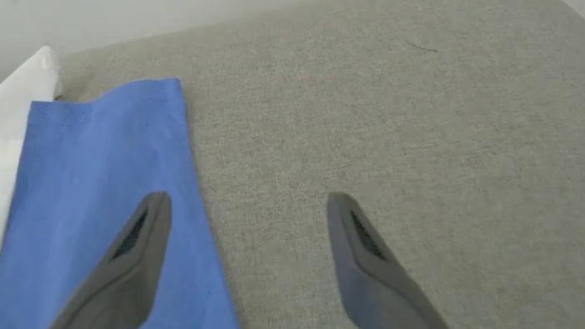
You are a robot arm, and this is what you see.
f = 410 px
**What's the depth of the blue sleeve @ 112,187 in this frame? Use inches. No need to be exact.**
8 in from the camera.

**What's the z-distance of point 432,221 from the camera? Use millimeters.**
Approximately 199 mm.

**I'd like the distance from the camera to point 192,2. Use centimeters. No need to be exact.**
43 cm, roughly.

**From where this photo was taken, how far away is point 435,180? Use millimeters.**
Looks like 213 mm.

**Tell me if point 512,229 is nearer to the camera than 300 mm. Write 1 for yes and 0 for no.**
1

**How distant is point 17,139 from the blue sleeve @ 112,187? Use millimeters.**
Roughly 88 mm in a straight line.

